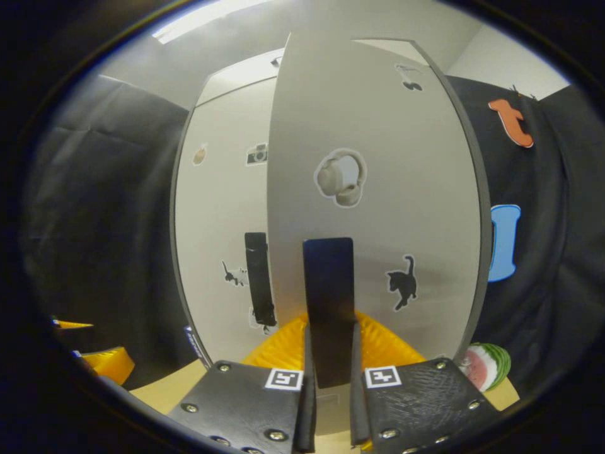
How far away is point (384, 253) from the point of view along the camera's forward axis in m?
0.167

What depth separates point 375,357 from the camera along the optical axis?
78 millimetres

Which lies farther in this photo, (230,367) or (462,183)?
(462,183)

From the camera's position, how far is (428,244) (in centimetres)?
16.6

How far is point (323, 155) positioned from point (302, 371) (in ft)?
0.555

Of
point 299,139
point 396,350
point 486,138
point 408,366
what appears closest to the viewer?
point 408,366

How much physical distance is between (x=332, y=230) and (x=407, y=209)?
0.075 m

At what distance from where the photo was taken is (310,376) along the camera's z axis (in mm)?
65

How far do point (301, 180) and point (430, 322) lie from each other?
0.699ft

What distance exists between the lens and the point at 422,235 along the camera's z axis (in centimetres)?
16.6

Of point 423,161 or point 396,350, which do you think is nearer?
point 396,350

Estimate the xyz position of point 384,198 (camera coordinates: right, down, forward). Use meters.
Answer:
(0.071, -0.029, 0.166)

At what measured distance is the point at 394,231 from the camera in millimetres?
167

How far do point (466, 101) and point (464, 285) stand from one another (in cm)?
73.7

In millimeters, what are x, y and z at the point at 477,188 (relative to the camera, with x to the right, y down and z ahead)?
(195, -52, 160)

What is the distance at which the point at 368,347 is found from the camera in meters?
0.089

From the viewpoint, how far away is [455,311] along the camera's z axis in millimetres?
163

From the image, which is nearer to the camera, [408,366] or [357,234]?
[408,366]

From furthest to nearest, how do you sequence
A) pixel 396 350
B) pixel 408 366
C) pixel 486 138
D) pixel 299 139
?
pixel 486 138
pixel 299 139
pixel 396 350
pixel 408 366

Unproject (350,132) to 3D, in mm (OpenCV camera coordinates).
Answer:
(40, -99, 161)

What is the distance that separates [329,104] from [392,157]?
0.085 m

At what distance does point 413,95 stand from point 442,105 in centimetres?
4.5

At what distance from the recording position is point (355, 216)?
0.164m
